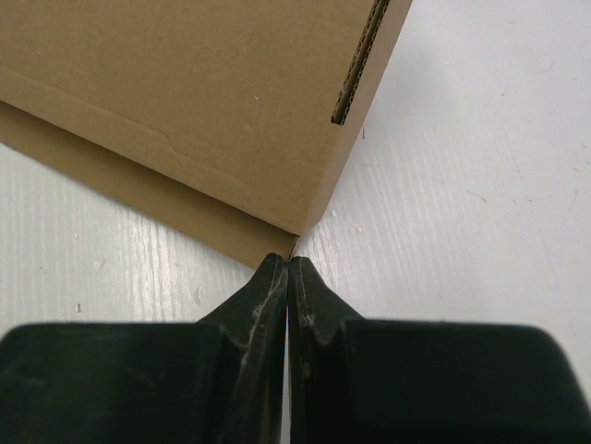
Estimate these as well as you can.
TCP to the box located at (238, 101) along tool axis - 4.0 cm.
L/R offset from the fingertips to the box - 1.8 cm left.
